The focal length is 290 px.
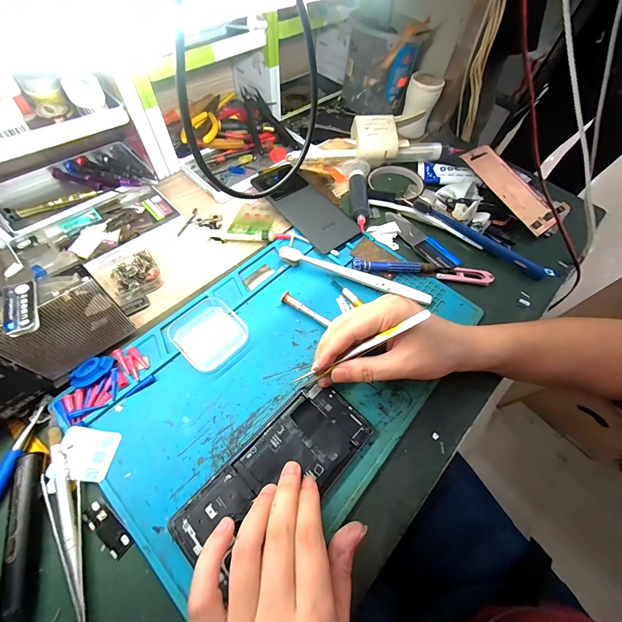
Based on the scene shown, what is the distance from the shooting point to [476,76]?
41.7 centimetres

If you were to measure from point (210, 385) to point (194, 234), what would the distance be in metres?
0.204

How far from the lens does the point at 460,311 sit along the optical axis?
33.4cm

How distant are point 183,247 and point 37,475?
255 mm

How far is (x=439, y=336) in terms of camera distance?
23.6 centimetres

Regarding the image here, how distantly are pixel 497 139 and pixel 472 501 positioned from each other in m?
1.206

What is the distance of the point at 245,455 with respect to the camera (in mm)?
240

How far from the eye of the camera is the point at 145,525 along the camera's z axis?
0.219 meters

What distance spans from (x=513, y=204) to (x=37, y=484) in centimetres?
60.0

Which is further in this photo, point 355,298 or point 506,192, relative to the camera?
point 506,192

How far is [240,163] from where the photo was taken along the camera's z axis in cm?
45.4

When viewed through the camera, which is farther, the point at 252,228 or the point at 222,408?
the point at 252,228

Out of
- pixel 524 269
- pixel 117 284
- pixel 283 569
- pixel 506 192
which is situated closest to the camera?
pixel 283 569

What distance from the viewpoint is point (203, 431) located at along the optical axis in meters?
0.255

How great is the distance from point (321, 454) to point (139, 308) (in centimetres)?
24.2

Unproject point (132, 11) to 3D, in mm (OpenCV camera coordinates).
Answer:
(-193, -323, 311)

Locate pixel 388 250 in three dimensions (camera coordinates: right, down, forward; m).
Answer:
(0.100, -0.079, 0.374)

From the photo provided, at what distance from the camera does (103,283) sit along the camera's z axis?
327 mm

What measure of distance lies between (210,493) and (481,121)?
820 millimetres

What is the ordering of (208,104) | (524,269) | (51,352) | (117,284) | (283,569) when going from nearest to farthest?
(283,569) < (51,352) < (117,284) < (524,269) < (208,104)

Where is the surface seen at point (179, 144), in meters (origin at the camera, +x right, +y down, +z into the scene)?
(-0.197, -0.249, 0.430)

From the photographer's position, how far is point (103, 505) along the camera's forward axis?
22.3cm
